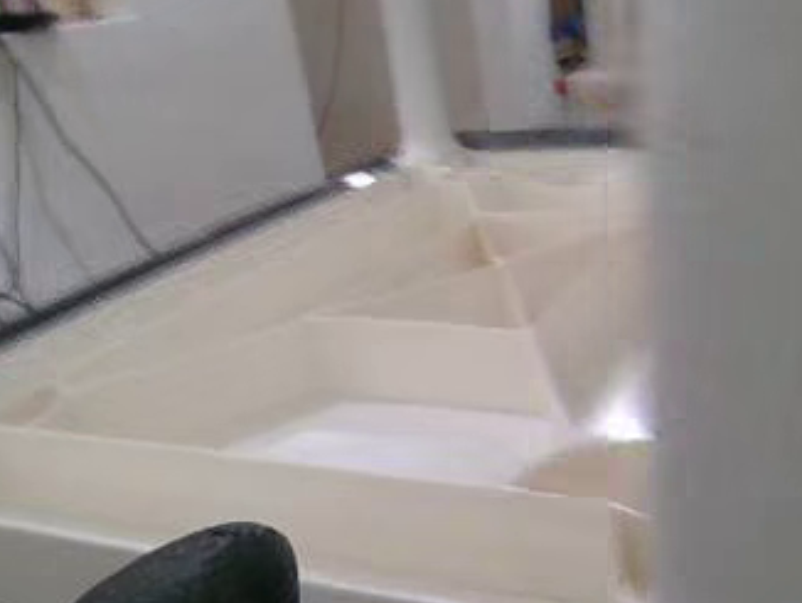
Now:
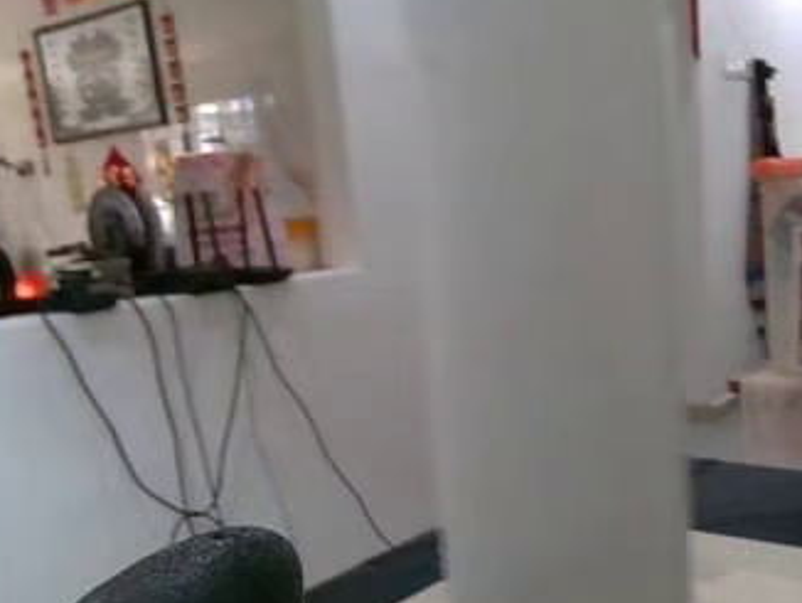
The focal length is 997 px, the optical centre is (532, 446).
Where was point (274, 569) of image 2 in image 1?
on the gripper
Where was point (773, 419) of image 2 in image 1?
[604, 117]
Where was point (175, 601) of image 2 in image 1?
on the gripper
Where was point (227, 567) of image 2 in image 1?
on the gripper
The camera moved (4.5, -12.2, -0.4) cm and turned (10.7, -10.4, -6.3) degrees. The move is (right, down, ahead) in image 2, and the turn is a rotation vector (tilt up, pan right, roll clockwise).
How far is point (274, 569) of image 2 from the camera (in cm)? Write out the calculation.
In image 1: it moves with the camera, so can't triangulate
Depth by eye ≈ 9.4 cm
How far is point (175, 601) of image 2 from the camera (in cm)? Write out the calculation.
In image 1: it moves with the camera, so can't triangulate
Depth by eye ≈ 7.7 cm
